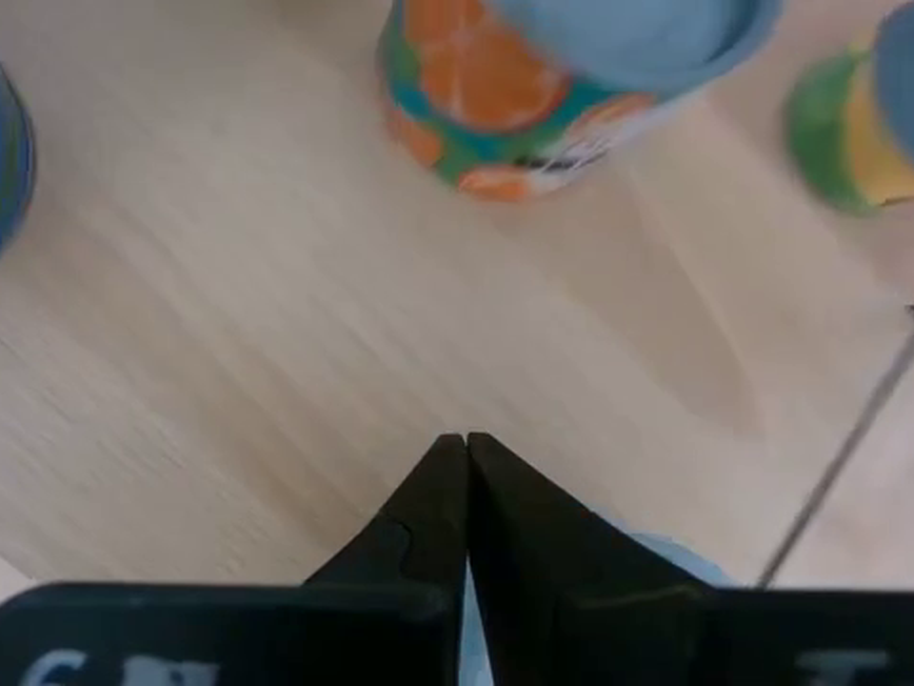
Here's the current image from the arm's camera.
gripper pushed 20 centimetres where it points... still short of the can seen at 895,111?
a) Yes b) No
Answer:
b
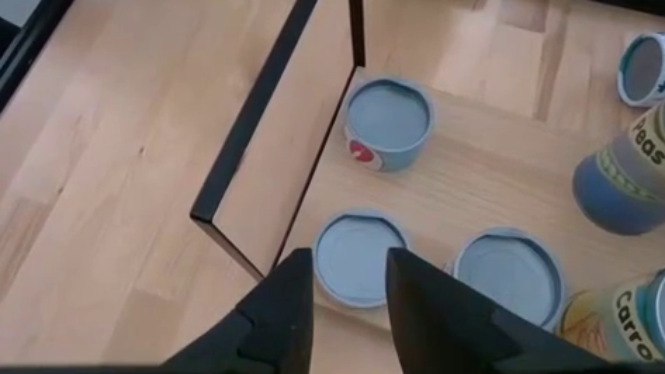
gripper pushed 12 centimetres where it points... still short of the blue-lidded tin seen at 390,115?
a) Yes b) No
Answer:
a
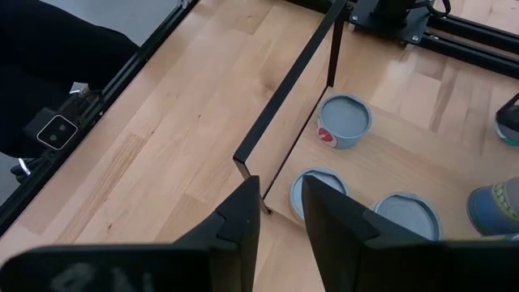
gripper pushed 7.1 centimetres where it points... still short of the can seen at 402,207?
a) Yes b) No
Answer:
a
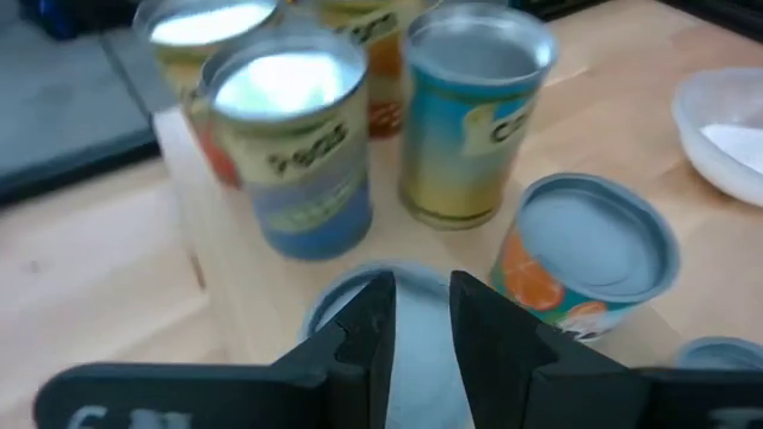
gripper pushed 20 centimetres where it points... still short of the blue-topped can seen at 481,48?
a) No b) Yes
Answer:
a
